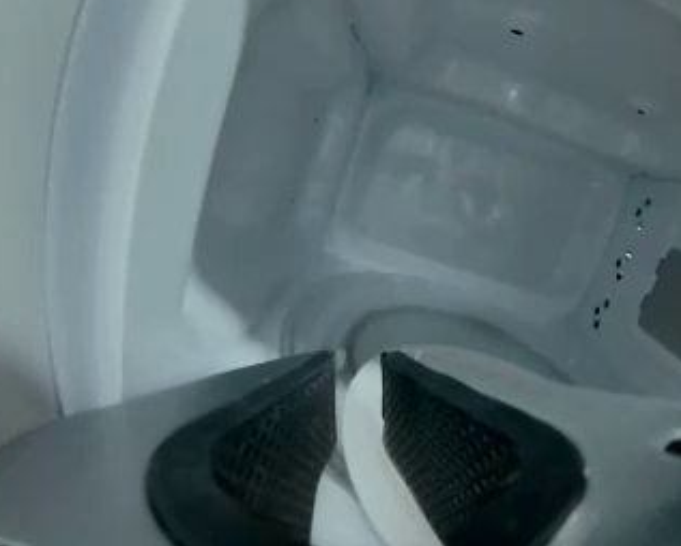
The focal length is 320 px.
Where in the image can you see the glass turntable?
(398, 297)

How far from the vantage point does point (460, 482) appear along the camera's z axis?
3.11 inches

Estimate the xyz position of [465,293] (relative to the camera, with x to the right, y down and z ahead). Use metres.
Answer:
(0.126, 0.024, 0.322)

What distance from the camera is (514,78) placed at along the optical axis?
0.592 feet

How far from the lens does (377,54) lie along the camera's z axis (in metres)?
0.188

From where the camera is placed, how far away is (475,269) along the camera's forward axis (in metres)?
0.329

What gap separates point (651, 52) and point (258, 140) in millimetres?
196

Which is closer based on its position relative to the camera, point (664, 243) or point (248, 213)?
point (248, 213)

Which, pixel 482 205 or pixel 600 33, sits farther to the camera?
pixel 482 205

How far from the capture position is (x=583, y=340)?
0.279 m

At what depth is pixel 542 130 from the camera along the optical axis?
0.243 meters

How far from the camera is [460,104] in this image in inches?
10.01

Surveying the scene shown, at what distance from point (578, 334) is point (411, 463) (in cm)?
28.3

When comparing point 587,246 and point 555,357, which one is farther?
point 587,246

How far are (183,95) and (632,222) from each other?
14.32 inches

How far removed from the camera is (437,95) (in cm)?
25.3

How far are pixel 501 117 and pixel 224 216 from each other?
0.831 feet

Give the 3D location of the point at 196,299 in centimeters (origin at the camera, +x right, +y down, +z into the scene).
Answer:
(-6.2, 1.3, 13.7)
